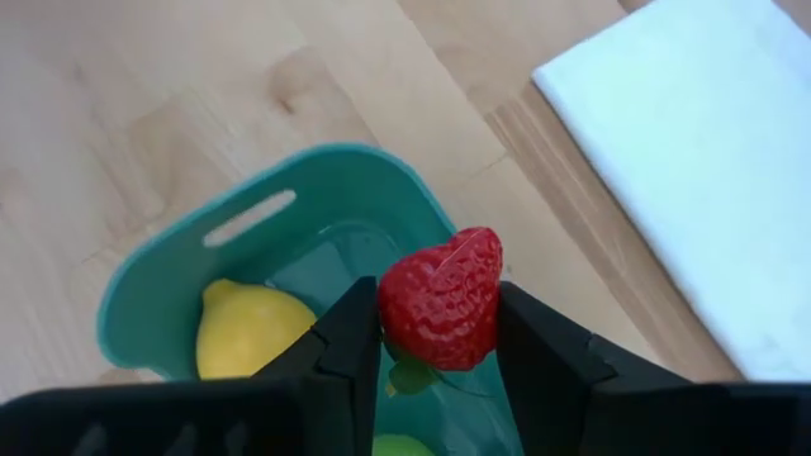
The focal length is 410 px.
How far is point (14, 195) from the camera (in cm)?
17.6
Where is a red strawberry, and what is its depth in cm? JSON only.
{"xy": [442, 295], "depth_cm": 9.3}
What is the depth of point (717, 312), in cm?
17.0
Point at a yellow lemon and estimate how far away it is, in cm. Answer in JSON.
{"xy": [251, 331], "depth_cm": 13.4}
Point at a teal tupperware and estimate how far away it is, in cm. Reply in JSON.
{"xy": [151, 265], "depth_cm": 12.1}
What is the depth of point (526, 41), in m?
0.196
